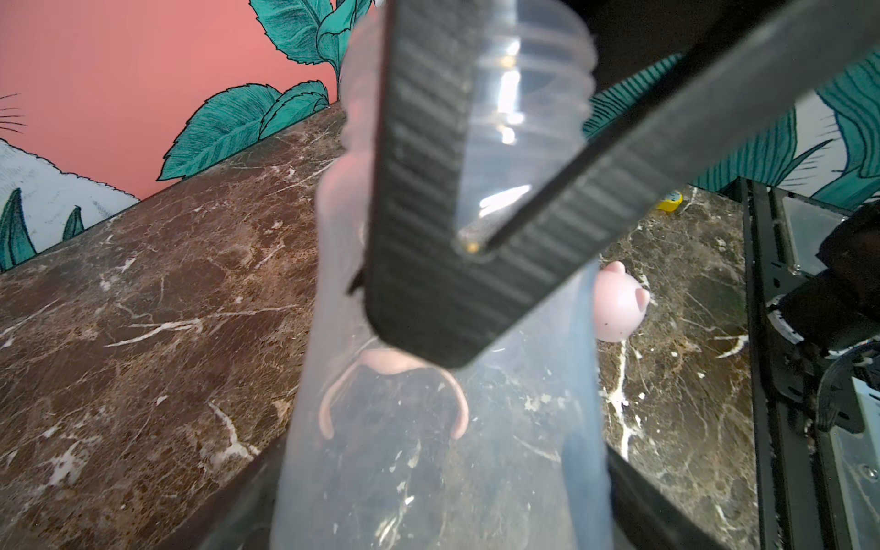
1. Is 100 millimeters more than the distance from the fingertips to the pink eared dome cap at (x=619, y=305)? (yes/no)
no
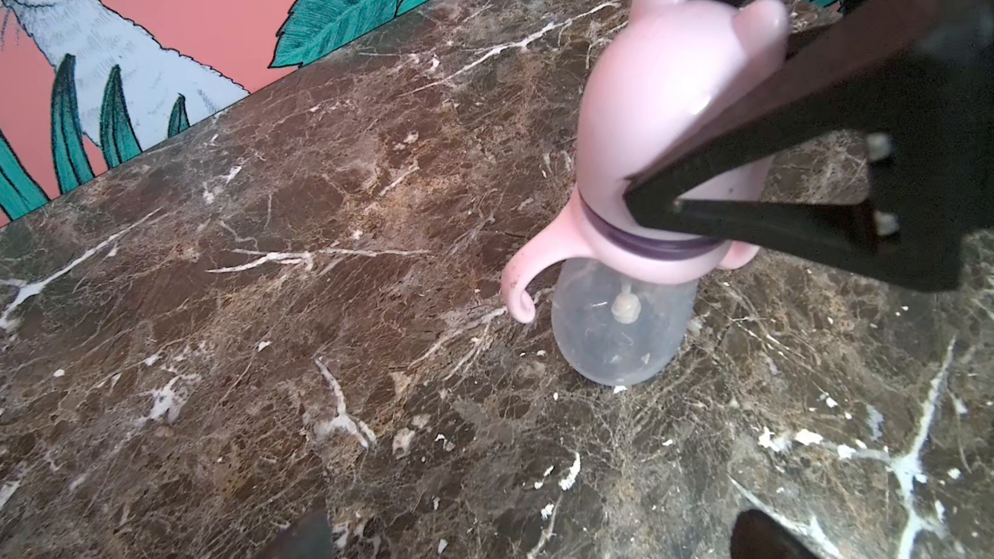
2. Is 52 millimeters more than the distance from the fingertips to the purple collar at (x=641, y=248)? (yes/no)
no
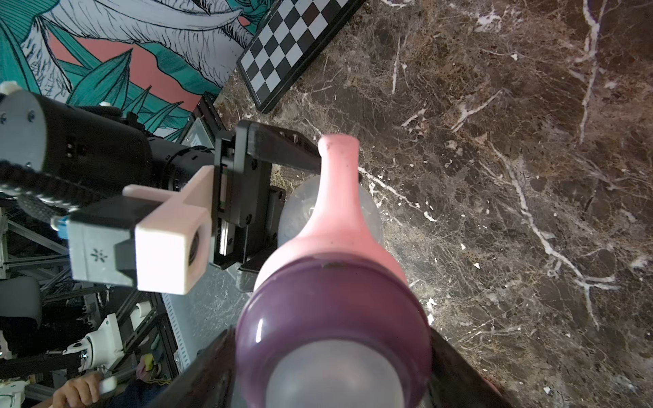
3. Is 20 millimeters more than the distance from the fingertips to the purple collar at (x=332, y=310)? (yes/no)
no
